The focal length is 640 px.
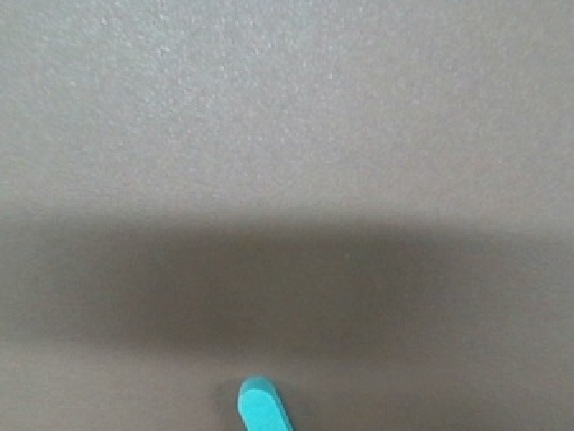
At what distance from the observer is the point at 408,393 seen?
15.0 centimetres

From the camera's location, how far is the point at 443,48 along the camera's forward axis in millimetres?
144

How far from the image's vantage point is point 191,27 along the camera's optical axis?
0.462 ft

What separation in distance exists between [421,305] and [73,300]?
8.0 centimetres

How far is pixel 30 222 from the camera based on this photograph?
0.143 metres

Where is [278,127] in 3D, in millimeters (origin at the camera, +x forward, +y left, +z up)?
(143, 2, 19)

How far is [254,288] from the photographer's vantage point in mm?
146

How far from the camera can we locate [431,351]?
150 millimetres

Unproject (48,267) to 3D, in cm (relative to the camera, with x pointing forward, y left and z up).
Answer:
(14.4, 5.3, -1.2)

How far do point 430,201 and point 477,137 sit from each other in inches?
0.71

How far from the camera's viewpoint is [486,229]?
0.148 meters

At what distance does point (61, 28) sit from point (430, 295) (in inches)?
3.94

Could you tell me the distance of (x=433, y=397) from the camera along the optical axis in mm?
151

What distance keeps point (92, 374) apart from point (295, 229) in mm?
58

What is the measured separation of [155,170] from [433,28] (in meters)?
0.069

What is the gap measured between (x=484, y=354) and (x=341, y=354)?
3.5cm

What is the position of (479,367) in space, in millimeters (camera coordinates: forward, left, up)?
(151, -47, -37)

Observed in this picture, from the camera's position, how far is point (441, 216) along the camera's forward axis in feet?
0.482
